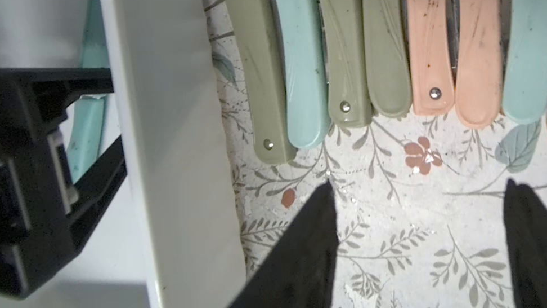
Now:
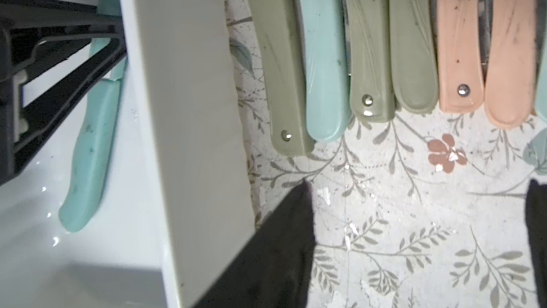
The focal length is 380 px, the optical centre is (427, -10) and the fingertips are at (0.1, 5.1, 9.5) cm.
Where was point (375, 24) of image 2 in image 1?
[350, 33]
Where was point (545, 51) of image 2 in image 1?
[509, 52]
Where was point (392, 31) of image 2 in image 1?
[366, 39]
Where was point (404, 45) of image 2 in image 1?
[378, 53]
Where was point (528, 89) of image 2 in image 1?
[495, 90]
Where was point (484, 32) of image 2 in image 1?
[453, 37]
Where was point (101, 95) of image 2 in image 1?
[84, 113]
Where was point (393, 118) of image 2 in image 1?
[370, 123]
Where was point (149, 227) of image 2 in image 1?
[135, 244]
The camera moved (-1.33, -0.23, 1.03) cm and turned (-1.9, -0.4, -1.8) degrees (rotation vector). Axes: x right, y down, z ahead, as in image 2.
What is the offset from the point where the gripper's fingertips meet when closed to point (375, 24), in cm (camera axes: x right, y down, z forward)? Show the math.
Same point in image 1: (350, 33)
Lens distortion: small
Corrected for the turn = (350, 33) rotated by (1.9, 0.4, 1.8) degrees = (352, 18)
Disparity in x = 352 - 375 = -23 px
Pixels from centre = 352 - 427 = -75 px
Depth = (focal length · move right - pixels from centre · move ahead) / disparity = (380 · (-1.33) - (-75) · 1.03) / (-23) = (-505.4 - (-77.25)) / (-23) = -428.15 / (-23) = 18.6 cm
Right of the camera = (x - centre x) · depth / focal length = (375 - 427) · 18.6 / 380 = -2.5 cm
Down from the camera = (y - centre y) · depth / focal length = (24 - (-10)) · 18.6 / 380 = 1.7 cm
From the fingertips = (right, down, depth) - fingertips = (-2.5, 1.7, 18.6) - (0.1, 5.1, 9.5) = (-2.6, -3.4, 9.1) cm
If I closed now, would that point be between the fingertips? no
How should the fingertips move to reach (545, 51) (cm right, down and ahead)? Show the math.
Same point in image 1: (509, 52)
Lens distortion: small
Corrected for the turn = (509, 52) rotated by (1.9, 0.4, 1.8) degrees = (510, 42)
Disparity in x = 510 - 545 = -35 px
Pixels from centre = 510 - 427 = 83 px
Depth = (focal length · move right - pixels from centre · move ahead) / disparity = (380 · (-1.33) - 83 · 1.03) / (-35) = (-505.4 - 85.49) / (-35) = -590.89 / (-35) = 16.9 cm
Right of the camera ≈ 5.3 cm
Down from the camera ≈ 2.5 cm
From the fingertips = (right, down, depth) - fingertips = (5.3, 2.5, 16.9) - (0.1, 5.1, 9.5) = (5.2, -2.6, 7.4) cm
If I closed now, would that point be between the fingertips? no
